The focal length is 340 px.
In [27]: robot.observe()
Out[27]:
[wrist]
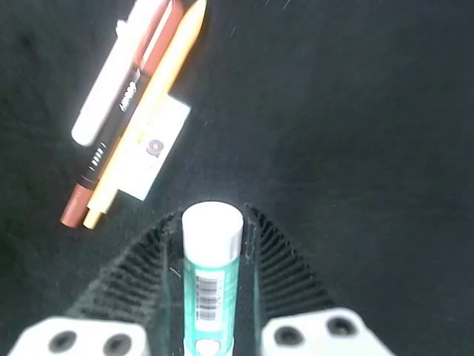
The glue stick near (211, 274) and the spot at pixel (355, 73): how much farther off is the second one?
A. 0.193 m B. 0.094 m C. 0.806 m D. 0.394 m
B
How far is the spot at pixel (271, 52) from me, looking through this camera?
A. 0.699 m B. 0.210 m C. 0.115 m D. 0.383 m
B
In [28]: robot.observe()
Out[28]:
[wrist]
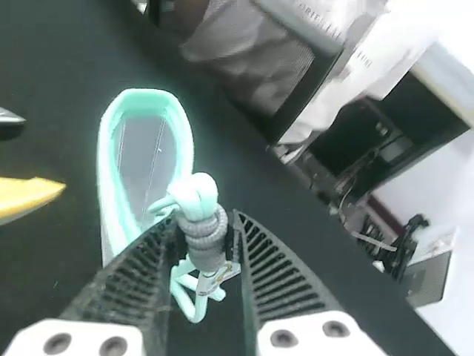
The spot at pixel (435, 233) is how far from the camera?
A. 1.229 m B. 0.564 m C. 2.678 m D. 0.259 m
A
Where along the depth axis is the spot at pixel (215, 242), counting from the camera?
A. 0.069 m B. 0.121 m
B
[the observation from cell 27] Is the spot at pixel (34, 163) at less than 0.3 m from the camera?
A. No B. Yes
B
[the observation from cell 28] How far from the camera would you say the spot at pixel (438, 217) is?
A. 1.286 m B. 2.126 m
A
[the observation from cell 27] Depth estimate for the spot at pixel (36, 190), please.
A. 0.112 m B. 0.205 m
B
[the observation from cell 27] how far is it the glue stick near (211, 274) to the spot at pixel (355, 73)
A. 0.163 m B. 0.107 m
A
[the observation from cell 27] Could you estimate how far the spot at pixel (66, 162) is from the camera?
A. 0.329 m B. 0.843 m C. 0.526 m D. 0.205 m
D
